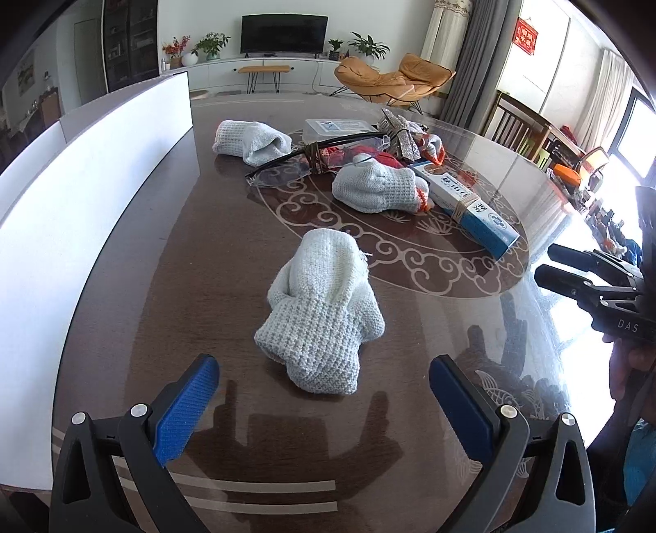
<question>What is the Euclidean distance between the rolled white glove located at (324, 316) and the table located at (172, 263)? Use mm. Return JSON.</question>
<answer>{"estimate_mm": 132}</answer>
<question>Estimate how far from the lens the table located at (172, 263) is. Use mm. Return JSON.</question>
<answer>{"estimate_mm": 170}</answer>
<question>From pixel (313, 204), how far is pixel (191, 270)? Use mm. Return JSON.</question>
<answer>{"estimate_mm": 121}</answer>
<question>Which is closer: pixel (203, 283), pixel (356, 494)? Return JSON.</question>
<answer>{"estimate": "pixel (356, 494)"}</answer>
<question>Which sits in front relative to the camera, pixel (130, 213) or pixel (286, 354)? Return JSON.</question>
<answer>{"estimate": "pixel (286, 354)"}</answer>
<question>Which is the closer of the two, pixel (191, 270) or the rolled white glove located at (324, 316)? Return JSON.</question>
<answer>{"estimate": "rolled white glove located at (324, 316)"}</answer>
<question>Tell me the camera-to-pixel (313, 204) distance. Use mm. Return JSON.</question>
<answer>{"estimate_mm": 223}</answer>
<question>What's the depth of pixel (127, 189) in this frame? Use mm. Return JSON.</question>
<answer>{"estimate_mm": 193}</answer>
